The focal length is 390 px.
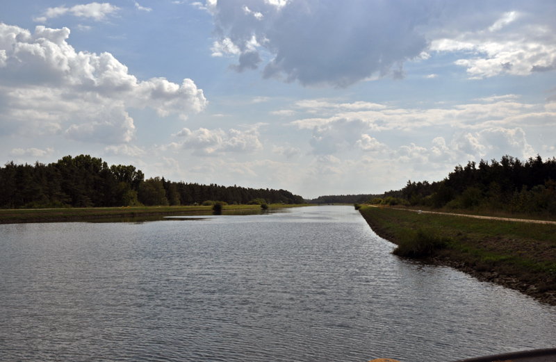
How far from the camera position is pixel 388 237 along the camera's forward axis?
49406 mm

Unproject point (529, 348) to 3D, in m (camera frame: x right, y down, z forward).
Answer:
(7.74, 5.15, 11.87)

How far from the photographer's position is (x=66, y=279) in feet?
73.7

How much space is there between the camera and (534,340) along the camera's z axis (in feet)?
41.0

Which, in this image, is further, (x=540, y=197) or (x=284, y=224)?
(x=284, y=224)

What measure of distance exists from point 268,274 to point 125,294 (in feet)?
28.3

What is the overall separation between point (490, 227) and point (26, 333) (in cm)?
3507

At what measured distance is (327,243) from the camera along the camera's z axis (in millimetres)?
42219

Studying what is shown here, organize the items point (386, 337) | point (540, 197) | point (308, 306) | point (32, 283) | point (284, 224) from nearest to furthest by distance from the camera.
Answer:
point (386, 337) < point (308, 306) < point (32, 283) < point (540, 197) < point (284, 224)

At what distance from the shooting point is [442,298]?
18438mm

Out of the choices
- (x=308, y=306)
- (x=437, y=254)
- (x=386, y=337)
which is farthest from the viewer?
(x=437, y=254)

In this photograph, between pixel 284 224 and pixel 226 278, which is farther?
pixel 284 224

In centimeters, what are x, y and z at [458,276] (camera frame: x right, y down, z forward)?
(1107, 589, 2370)

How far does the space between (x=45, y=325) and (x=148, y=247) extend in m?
23.4

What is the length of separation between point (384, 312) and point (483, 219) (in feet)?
99.4

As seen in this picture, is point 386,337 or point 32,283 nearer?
point 386,337

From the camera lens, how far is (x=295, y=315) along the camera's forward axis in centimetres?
1565

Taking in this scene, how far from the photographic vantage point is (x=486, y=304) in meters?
17.1

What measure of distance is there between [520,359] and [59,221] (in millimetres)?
86664

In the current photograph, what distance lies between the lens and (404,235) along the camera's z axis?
111ft

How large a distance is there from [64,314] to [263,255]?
18221 millimetres

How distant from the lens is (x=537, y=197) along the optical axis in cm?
4666

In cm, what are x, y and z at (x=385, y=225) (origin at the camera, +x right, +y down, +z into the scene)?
(1784, 739, 6412)
